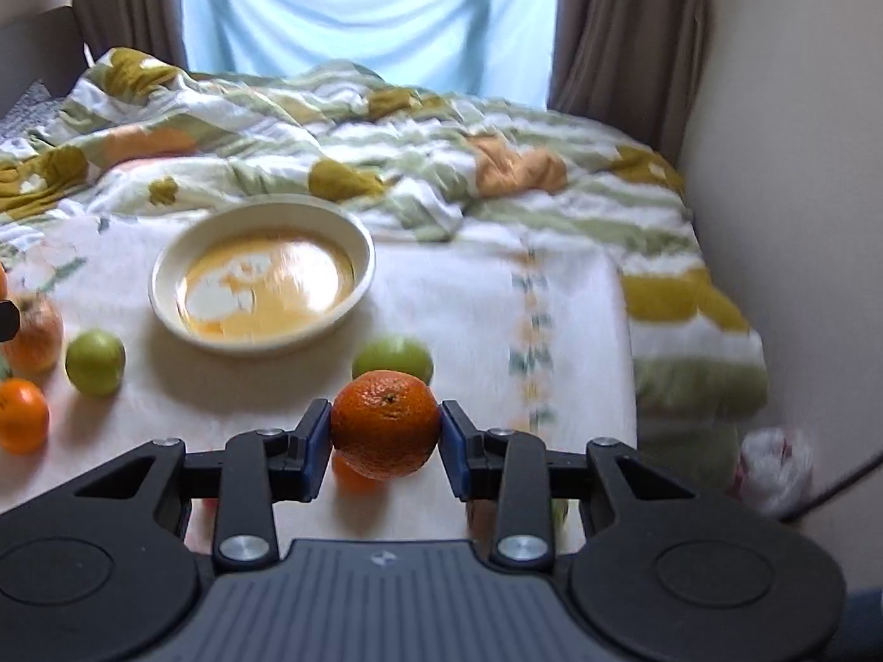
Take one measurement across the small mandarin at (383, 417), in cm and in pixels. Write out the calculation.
Real size ≈ 3.2 cm
Edges: (375, 370), (394, 479)
Size in pixels = √((394 − 375)² + (479 − 370)²) = 111 px
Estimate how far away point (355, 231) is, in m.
0.422
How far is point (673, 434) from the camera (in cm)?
49.0
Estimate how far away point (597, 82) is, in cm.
118.2
